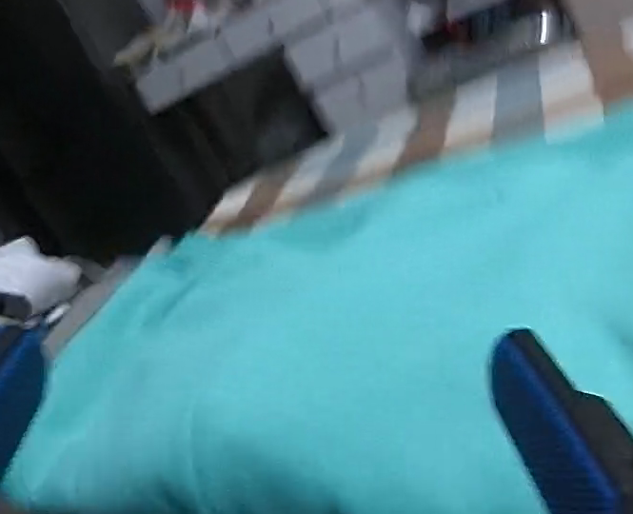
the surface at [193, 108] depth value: 2.1 metres
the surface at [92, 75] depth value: 1.9 metres
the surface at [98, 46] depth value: 1.9 metres
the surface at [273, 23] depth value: 1.7 metres
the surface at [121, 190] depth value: 2.2 metres
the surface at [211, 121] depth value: 2.2 metres
